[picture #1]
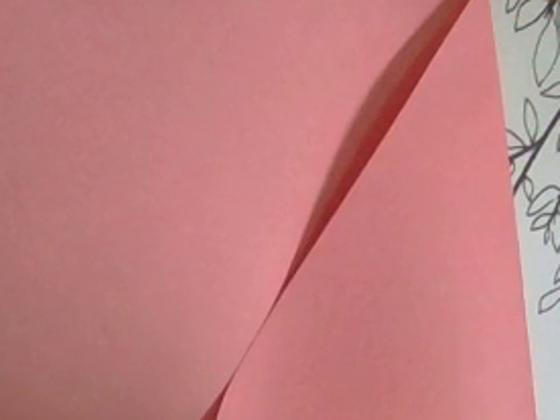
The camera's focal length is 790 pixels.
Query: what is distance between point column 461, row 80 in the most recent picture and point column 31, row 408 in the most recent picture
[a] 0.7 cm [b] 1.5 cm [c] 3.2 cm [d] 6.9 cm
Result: [d]
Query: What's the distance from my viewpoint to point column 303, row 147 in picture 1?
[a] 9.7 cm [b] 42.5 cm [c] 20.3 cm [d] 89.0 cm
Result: [a]
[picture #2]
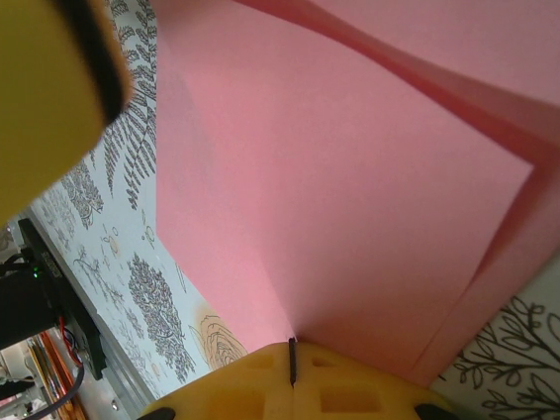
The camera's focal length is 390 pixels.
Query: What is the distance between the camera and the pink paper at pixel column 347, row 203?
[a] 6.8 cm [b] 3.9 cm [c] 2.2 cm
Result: [a]
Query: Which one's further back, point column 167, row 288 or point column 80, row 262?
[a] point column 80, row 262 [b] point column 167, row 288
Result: [a]
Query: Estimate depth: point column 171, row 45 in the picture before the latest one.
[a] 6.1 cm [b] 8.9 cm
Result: [b]
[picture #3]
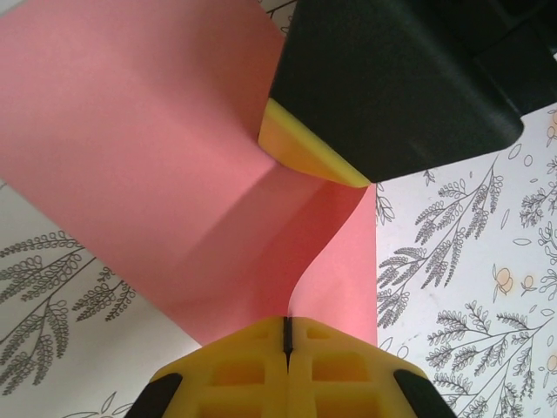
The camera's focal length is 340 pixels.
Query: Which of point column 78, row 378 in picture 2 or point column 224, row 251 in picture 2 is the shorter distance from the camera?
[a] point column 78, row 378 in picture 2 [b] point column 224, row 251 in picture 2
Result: [b]
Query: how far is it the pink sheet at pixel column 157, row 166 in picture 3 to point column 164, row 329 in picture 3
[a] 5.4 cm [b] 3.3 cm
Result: [a]
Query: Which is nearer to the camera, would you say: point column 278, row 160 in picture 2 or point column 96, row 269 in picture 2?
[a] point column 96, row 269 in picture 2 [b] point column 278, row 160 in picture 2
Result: [b]
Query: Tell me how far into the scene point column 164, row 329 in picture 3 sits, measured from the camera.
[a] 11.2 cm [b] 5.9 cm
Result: [a]
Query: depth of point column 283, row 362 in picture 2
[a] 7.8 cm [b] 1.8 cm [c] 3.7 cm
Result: [a]
